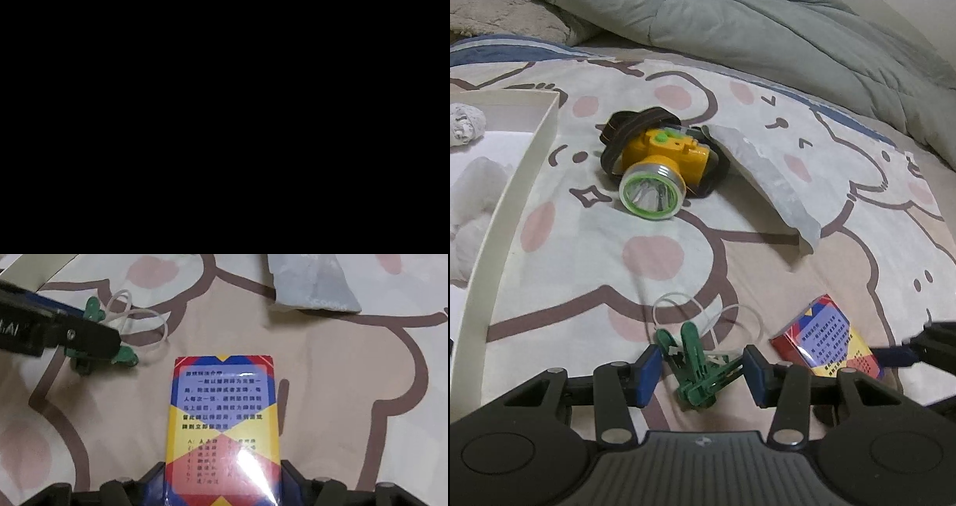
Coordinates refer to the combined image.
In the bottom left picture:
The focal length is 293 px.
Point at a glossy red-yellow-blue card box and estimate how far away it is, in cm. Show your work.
Pixel: (224, 433)
Edge pixels: (166, 433), (278, 433)
Span in the image = 278 - 166 = 112 px
Actual span ≈ 5.4 cm
Distance from the camera = focal length · actual span / span in the image = 293 · 5.4 / 112 = 14.1 cm
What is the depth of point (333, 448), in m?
0.160
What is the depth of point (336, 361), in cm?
18.3
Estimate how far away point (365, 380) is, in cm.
17.7
